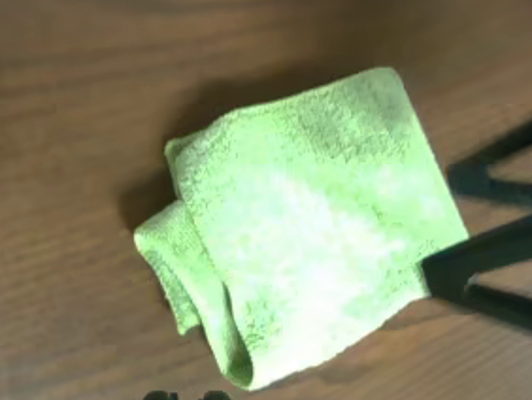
### Grasp planning: width of the green cloth? Roughly is fine.
Roughly 0.16 m.

### Looking at this photo, what's the depth of the green cloth? Roughly is fine.
Roughly 0.30 m.

